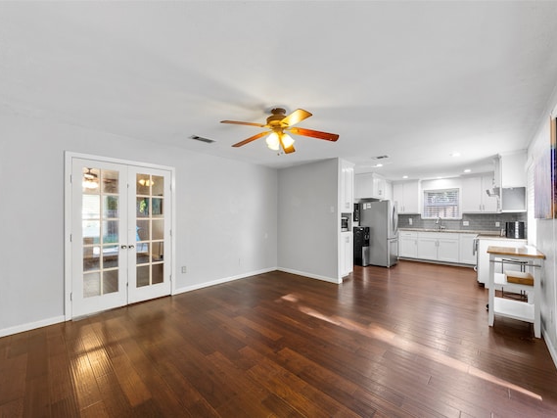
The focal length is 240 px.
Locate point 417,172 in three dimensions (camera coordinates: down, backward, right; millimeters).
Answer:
(-949, -6395, 3644)

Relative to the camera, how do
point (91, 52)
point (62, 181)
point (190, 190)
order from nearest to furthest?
point (91, 52), point (62, 181), point (190, 190)

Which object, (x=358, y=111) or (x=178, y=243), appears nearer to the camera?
(x=358, y=111)

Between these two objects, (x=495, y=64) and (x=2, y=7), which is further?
(x=495, y=64)

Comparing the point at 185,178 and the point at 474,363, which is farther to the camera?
the point at 185,178

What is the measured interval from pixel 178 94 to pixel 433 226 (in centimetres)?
762

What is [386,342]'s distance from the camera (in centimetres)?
256

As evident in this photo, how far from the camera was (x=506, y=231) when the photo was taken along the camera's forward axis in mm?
4799

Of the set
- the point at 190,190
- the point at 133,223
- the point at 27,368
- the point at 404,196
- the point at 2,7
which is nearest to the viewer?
the point at 2,7

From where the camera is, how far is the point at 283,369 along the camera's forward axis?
211 centimetres

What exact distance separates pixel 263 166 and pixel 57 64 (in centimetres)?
405

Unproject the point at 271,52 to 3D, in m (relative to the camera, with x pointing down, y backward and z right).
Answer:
(-1.11, -1.71, -0.05)

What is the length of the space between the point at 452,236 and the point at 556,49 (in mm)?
5818

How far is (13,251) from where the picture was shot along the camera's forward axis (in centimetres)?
276

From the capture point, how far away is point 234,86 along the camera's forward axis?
7.08 ft

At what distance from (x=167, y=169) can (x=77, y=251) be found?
5.54 ft

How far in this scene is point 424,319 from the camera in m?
3.14

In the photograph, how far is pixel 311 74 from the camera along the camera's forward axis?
199cm

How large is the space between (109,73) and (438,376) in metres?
3.69

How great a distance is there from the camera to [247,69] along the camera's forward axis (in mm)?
1916

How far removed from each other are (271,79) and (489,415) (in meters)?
2.91

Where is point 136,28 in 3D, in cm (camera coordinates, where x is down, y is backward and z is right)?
(-112, -150, -88)

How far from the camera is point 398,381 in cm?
196
